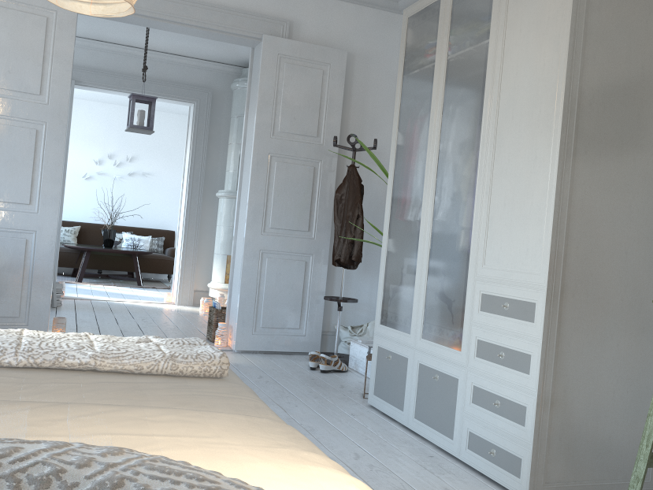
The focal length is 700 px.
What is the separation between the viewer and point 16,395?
123cm

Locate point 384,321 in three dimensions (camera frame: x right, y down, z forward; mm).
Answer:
(537, 698, 6409)

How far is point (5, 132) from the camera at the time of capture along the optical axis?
452cm

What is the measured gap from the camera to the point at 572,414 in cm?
254

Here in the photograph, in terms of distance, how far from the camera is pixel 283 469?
925 mm

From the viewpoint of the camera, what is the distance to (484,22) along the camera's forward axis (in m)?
5.42

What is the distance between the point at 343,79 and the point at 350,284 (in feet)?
5.22

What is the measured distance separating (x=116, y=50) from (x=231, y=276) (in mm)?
3595

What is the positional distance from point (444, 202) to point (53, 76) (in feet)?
9.62

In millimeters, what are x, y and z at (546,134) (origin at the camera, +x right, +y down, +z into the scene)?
(813, -409, 2560)

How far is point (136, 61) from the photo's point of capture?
782cm

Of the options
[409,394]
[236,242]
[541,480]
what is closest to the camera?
[541,480]

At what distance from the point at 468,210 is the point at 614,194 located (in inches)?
97.8

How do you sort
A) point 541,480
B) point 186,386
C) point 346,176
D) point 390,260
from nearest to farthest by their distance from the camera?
point 186,386 < point 541,480 < point 346,176 < point 390,260

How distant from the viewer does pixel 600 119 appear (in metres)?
2.54

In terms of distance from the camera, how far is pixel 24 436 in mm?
845

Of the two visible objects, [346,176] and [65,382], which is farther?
[346,176]

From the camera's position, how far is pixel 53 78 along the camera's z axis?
183 inches

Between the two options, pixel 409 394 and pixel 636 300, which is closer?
pixel 636 300

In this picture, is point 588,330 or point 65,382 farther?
point 588,330

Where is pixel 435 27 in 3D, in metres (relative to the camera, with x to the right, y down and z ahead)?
(1.00, -2.00, 6.36)

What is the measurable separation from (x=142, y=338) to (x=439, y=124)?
6.78 feet

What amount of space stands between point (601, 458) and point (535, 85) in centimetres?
143
